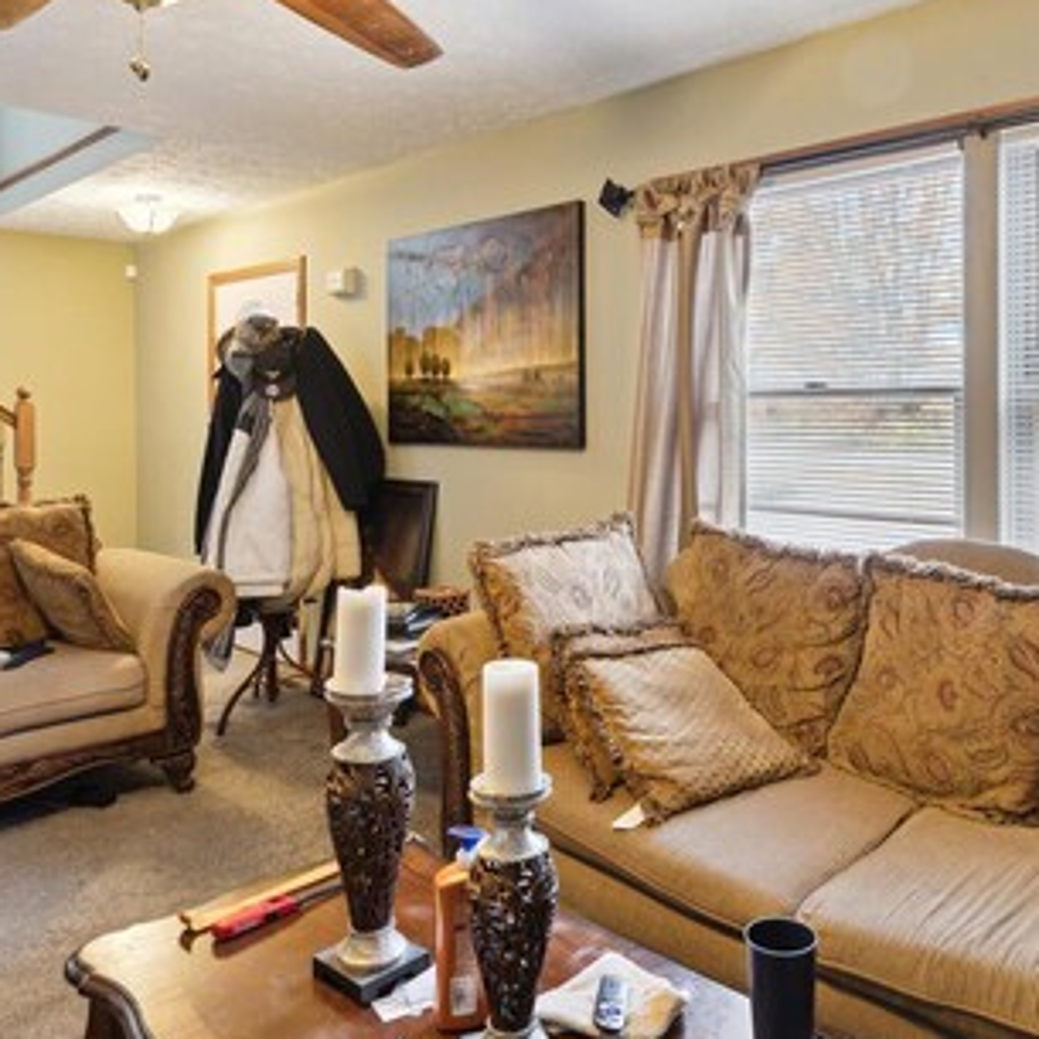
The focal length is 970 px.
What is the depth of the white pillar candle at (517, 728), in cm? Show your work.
Edge pixels: (513, 658), (513, 798)
Real size ≈ 16.9 cm
Size in pixels = 798 − 658 = 140 px
Distance from the camera = focal length × real size / size in pixels = 970 × 16.9 / 140 = 117.1 cm
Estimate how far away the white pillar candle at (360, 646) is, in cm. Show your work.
Edge pixels: (358, 587), (355, 696)
Real size ≈ 16.1 cm
Size in pixels = √((358 − 355)² + (696 − 587)²) = 109 px
Distance from the camera = focal length × real size / size in pixels = 970 × 16.1 / 109 = 143.3 cm
